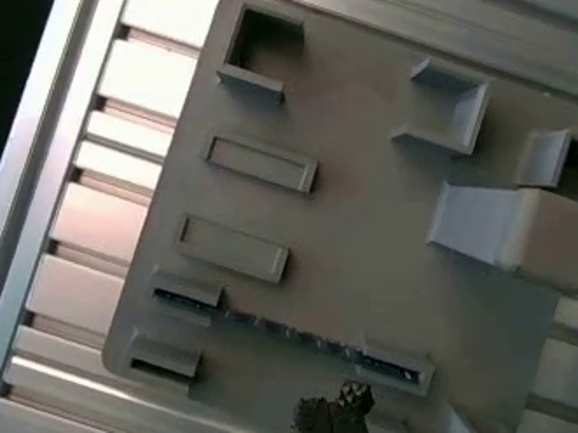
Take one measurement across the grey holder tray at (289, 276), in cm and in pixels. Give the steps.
Actual size ≈ 21.5 cm
Opposite edges: (161, 178), (554, 309)
Size in pixels = √((554 - 161)² + (309 - 178)²) = 414 px
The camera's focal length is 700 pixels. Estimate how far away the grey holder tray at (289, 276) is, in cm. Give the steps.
Distance from the camera = focal length · actual size / size in pixels = 700 · 21.5 / 414 = 36.4 cm
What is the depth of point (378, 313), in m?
0.356
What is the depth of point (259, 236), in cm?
35.5
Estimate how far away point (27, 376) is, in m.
0.361
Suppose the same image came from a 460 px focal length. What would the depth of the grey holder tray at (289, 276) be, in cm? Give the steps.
Distance from the camera = focal length · actual size / size in pixels = 460 · 21.5 / 414 = 23.9 cm
